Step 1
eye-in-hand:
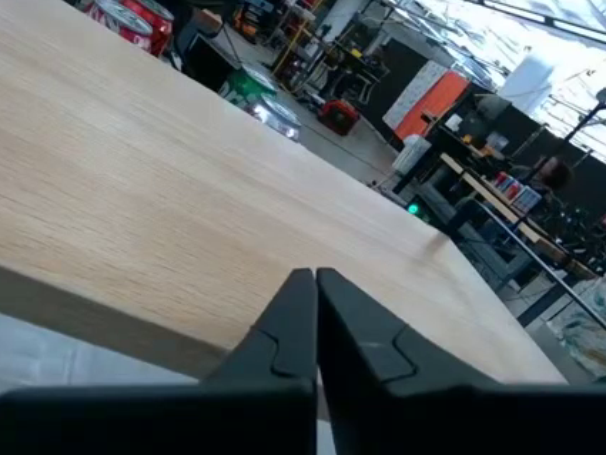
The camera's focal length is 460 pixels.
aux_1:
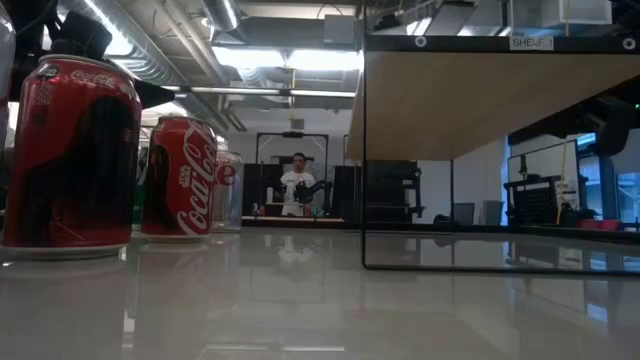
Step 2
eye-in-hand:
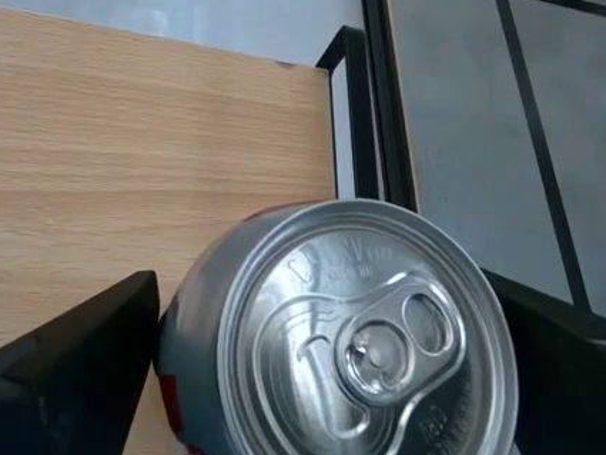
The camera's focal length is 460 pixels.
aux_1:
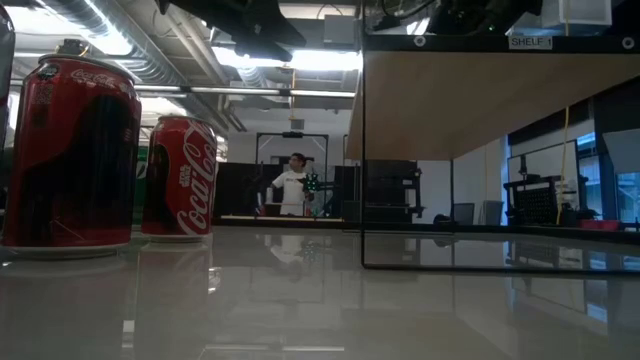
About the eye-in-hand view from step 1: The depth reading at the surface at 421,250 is 27 cm.
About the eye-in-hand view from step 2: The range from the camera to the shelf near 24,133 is 19 cm.
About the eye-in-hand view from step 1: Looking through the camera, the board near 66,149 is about 12 cm away.
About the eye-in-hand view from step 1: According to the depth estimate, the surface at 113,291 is 9 cm from the camera.
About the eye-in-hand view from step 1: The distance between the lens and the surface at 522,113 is 440 cm.
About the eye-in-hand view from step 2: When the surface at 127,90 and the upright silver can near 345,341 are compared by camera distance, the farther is the surface at 127,90.
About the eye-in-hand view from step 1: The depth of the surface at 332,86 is 443 cm.
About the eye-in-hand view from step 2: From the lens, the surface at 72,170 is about 19 cm away.
